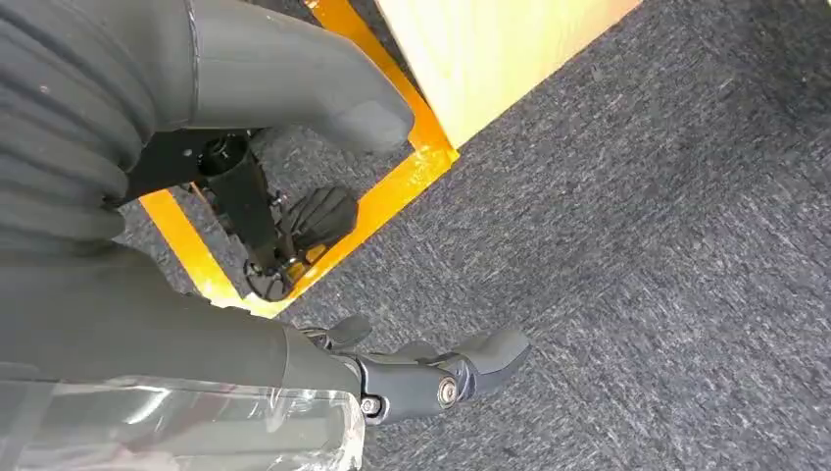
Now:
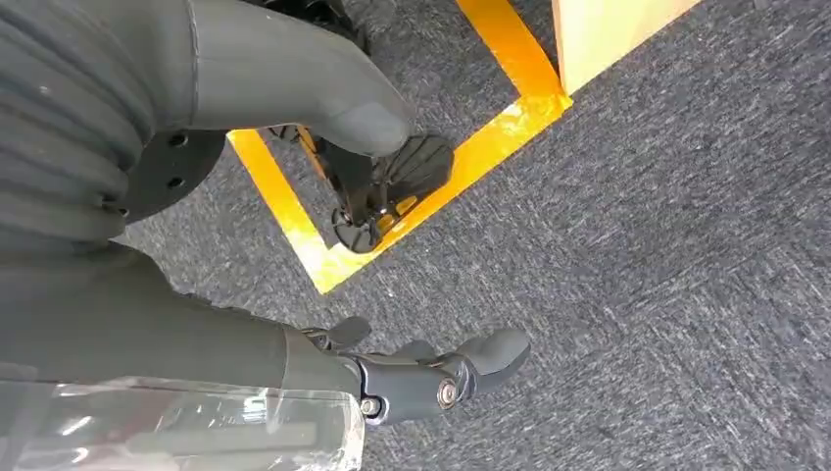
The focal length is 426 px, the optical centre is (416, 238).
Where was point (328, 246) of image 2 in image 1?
[242, 297]
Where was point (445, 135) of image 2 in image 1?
[349, 187]
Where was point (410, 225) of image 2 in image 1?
[320, 271]
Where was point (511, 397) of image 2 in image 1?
[424, 429]
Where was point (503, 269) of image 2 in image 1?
[409, 307]
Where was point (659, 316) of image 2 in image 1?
[546, 340]
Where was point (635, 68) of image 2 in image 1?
[508, 125]
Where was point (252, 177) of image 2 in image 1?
[161, 231]
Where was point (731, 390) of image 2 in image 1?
[608, 400]
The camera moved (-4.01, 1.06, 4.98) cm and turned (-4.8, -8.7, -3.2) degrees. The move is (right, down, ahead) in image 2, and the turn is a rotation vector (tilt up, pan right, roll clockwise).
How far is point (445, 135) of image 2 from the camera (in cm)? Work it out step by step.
Match in image 1: (349, 187)
Lens distortion: small
Without the rotation = (349, 187) rotated by (4.8, 8.7, 3.2) degrees = (418, 149)
Parallax in x = 418 - 445 = -27 px
Pixels from centre = 418 - 416 = 2 px
Depth = (focal length * move right - pixels from centre * move ahead) / parallax = (426 * (-4.01) - 2 * 4.98) / (-27) = (-1708.26 - 9.96) / (-27) = -1718.22 / (-27) = 63.6 cm
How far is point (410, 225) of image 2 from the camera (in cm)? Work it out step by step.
Match in image 1: (320, 271)
Lens distortion: small
Without the rotation = (320, 271) rotated by (4.8, 8.7, 3.2) degrees = (386, 231)
Parallax in x = 386 - 410 = -24 px
Pixels from centre = 386 - 416 = -30 px
Depth = (focal length * move right - pixels from centre * move ahead) / parallax = (426 * (-4.01) - (-30) * 4.98) / (-24) = (-1708.26 - (-149.4)) / (-24) = -1558.86 / (-24) = 65.0 cm
